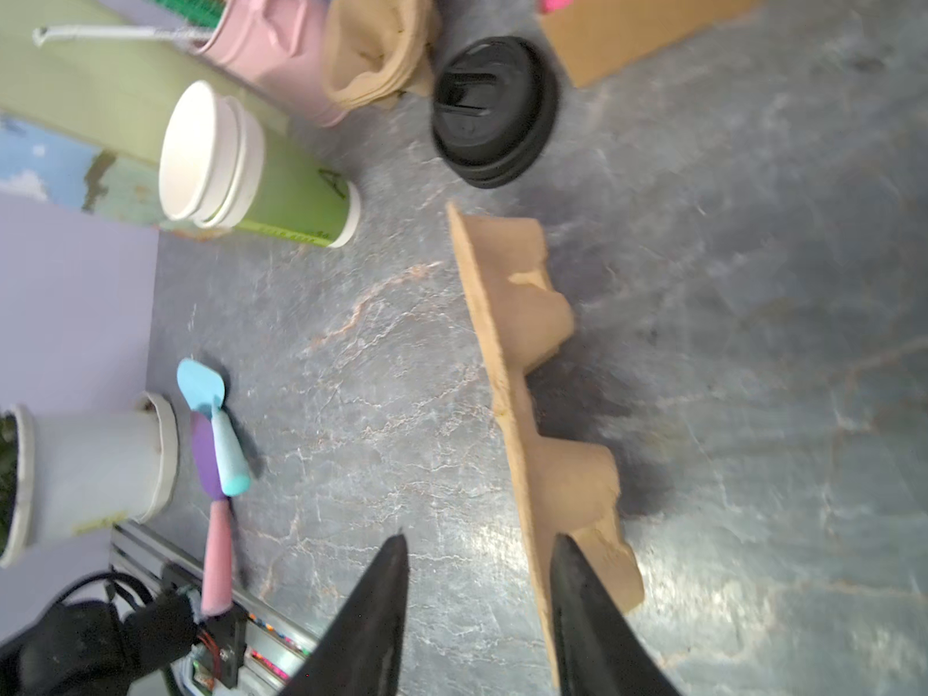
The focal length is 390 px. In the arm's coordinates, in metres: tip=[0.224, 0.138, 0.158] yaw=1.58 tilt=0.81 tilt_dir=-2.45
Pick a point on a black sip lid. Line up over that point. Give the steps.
Black sip lid: at (496, 85)
Spot straight below the gripper: (583, 487)
Offset right in the picture ≈ -0.059 m
Offset up in the picture ≈ 0.217 m
Picture right, in the arm's axes = (cos(yaw), sin(yaw)) = (cos(1.58), sin(1.58)) = (-0.009, 1.000)
Picture up, in the arm's axes = (-sin(yaw), cos(yaw)) = (-1.000, -0.009)
Move = offset right × picture right + offset up × picture up = -0.059 × (-0.009, 1.000) + 0.217 × (-1.000, -0.009) = (-0.216, -0.061) m
Target = tip + move = (0.224, 0.138) + (-0.216, -0.061) = (0.008, 0.077) m
Distance to move = √((-0.216)² + (-0.061)²) = 0.224 m
Lined up to begin with (within 0.02 m)? 0.224 ≥ 0.02, so no
